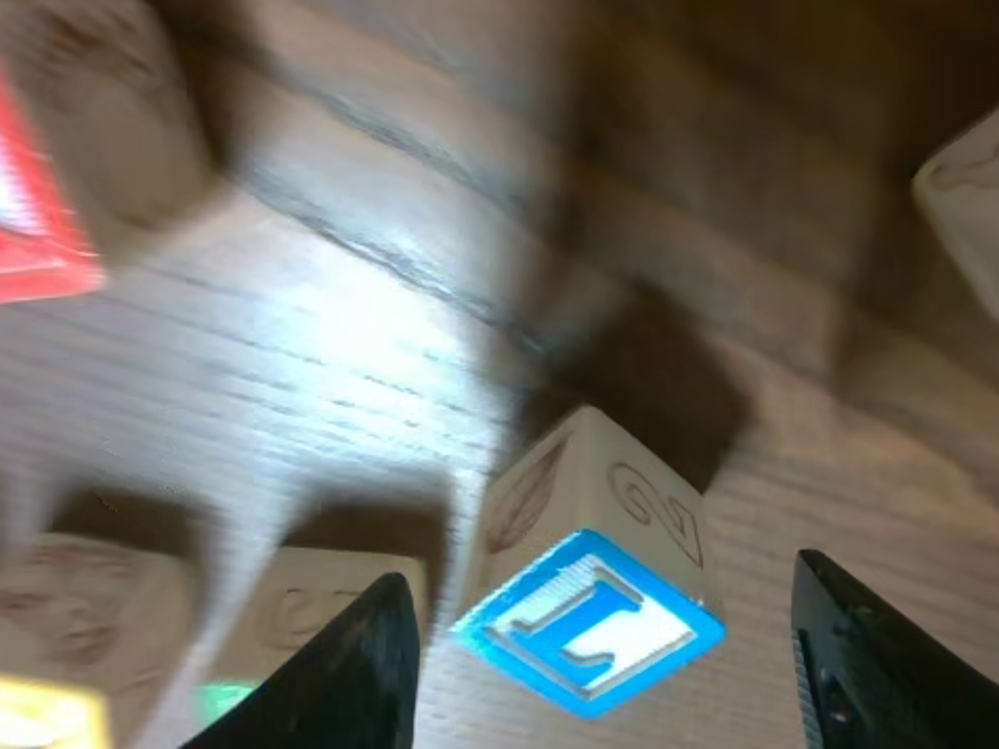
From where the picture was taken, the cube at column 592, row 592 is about 10 cm away.
